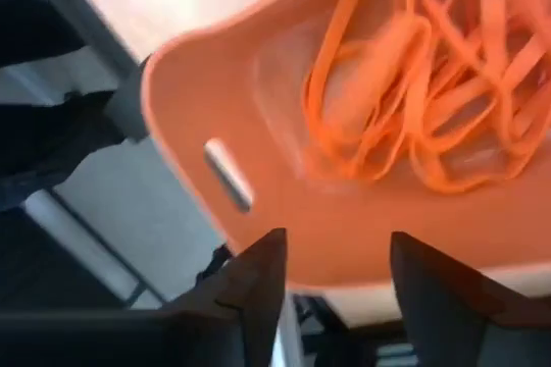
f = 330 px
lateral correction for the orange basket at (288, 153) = left
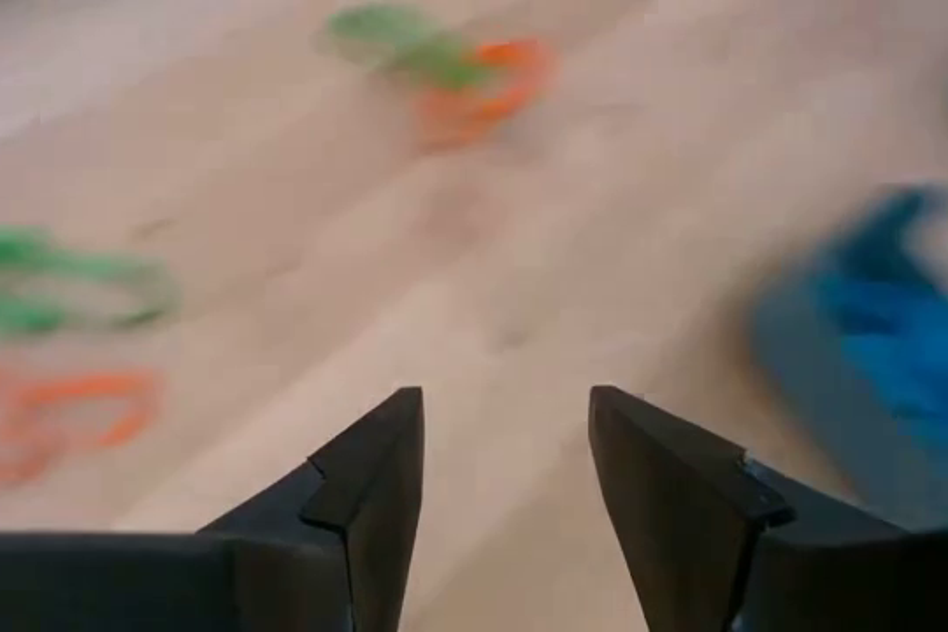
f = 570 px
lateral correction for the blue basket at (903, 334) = right
